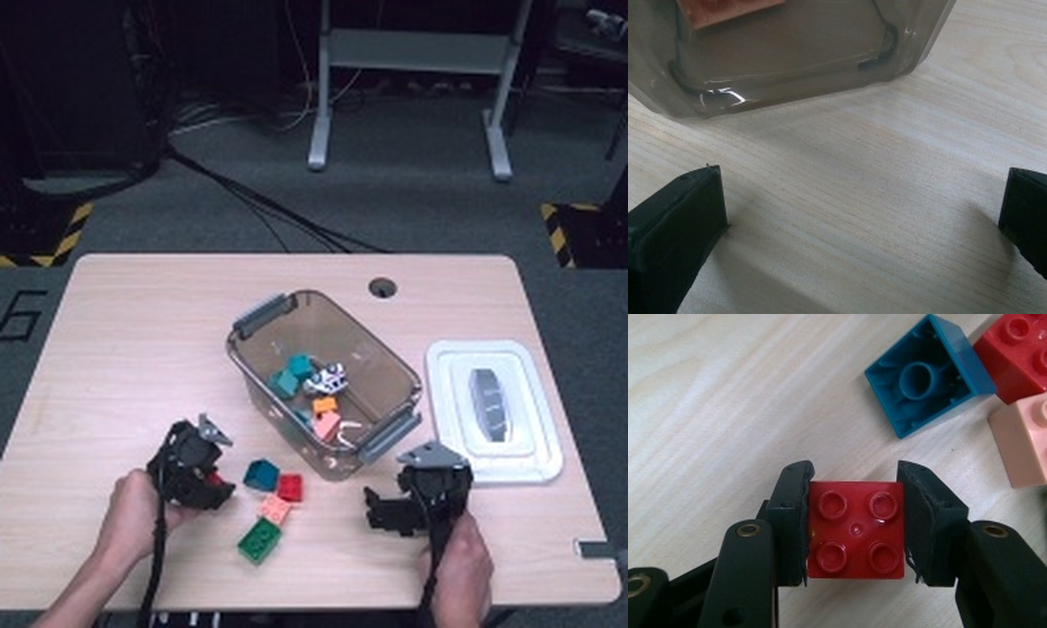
Which one is more in the foreground, the spot at [1020, 544] or the red brick located at [856, 530]?
spot at [1020, 544]
Checking: how far is the spot at [1016, 381] from my camera right now, in millimetres? Just the number.
111
Depth of the spot at [936, 457] from the viewer, in millimetres? Just the number.
119
What's the depth of the spot at [687, 356] in this frame, in millimetres? Just the number.
123
how far away is the spot at [775, 426] from the camera in this shot
Answer in millimetres. Just the number.
120
From where this photo was taken, how far away is the spot at [917, 441], in millimetres? Just the number.
120
